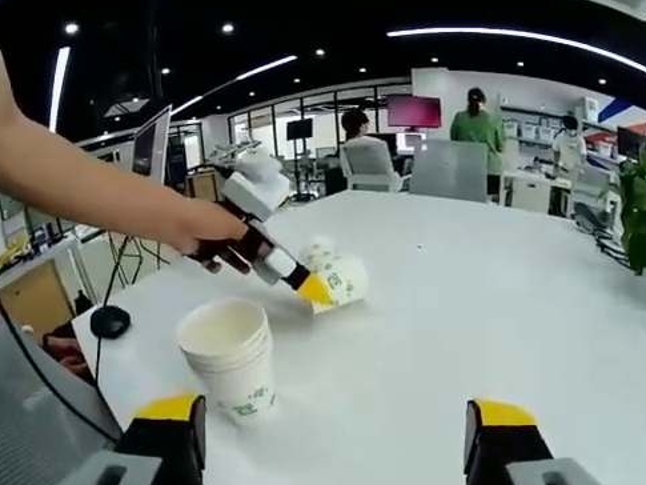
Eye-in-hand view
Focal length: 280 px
depth to the point at (215, 428) (inches) = 8
the point at (311, 100) z-depth (inches) = 210
the point at (428, 164) depth (inches) = 61
viewer distance to the point at (168, 71) (inches) = 139
the point at (168, 71) distance from the point at (215, 428) (inches) = 203
